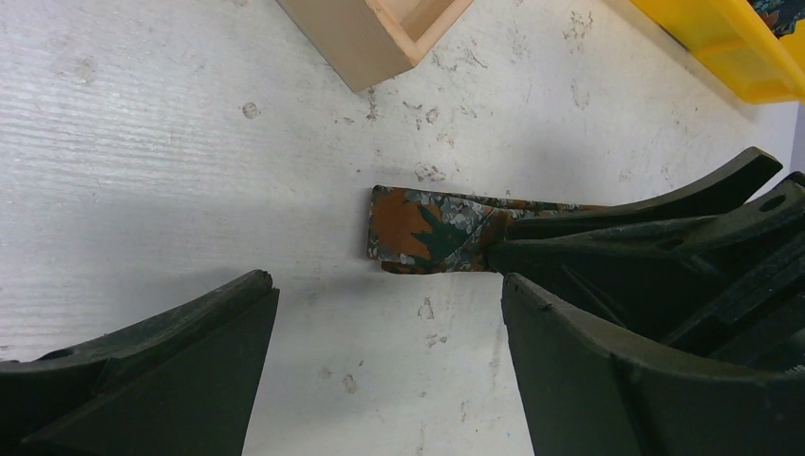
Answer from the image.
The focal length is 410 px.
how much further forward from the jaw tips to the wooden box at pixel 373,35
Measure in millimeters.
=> 79mm
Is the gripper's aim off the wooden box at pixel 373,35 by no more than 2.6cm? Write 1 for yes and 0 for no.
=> 0
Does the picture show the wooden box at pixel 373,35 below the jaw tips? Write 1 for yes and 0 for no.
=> 0
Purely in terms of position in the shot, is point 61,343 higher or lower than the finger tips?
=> lower
